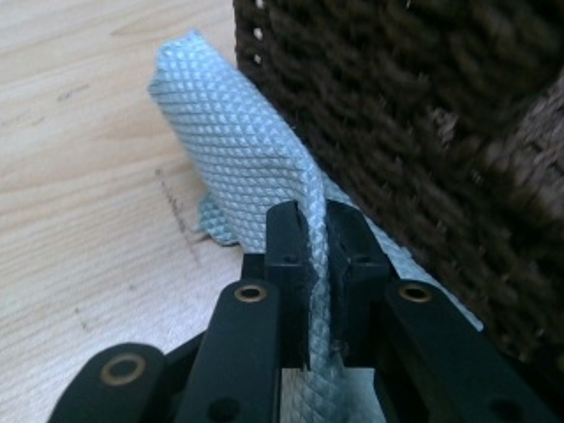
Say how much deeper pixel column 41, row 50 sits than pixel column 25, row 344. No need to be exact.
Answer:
5 centimeters
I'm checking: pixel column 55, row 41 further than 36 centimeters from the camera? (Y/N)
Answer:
N
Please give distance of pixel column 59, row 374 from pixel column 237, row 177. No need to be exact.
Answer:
8 centimeters
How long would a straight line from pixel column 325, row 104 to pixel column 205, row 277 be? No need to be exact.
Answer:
7 centimeters
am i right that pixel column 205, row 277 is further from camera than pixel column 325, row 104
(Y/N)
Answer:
Y
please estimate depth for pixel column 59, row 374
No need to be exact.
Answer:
12 centimeters
